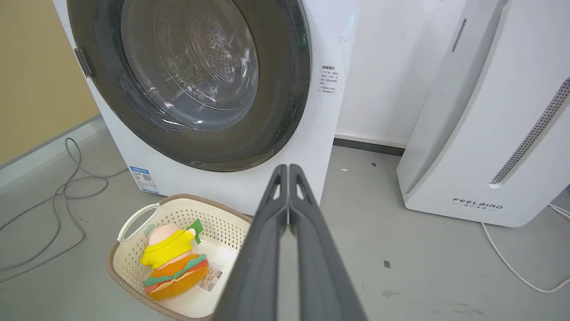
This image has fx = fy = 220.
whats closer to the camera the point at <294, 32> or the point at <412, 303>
The point at <294, 32>.
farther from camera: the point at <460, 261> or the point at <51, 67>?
The point at <51, 67>.
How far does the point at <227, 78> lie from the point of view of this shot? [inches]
18.9 inches.
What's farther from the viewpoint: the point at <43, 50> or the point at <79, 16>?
The point at <43, 50>.
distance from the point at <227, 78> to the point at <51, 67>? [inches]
36.9 inches.
